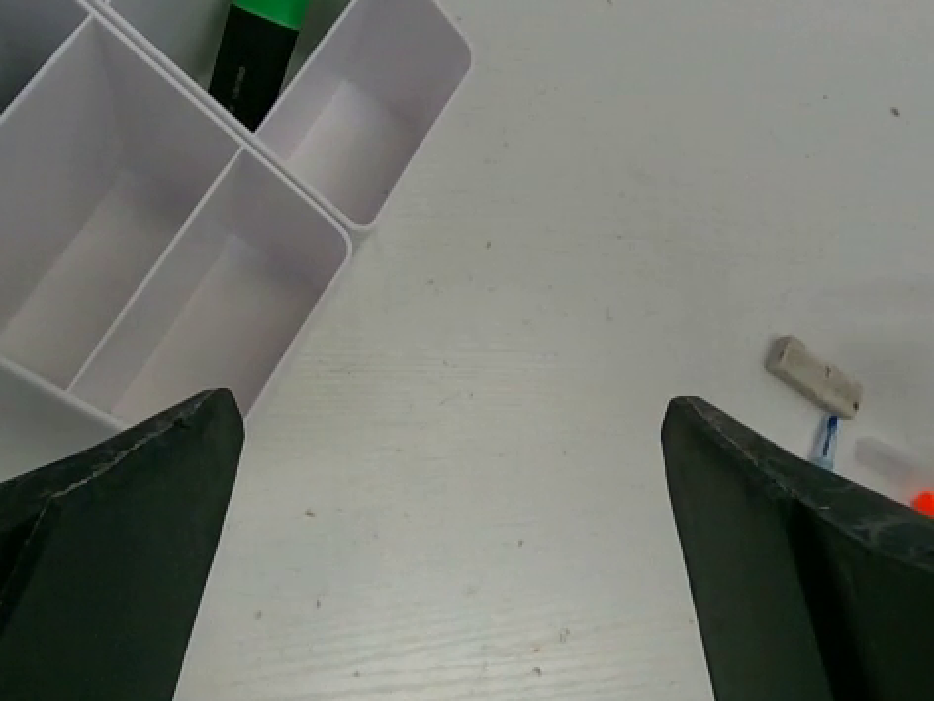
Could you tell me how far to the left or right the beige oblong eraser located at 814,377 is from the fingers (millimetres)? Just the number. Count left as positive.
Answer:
-182
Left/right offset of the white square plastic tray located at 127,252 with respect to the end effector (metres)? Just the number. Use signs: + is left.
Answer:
0.137
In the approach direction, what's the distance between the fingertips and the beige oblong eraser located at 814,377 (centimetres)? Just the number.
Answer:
15.6
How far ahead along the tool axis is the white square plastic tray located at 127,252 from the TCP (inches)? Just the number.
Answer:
5.4
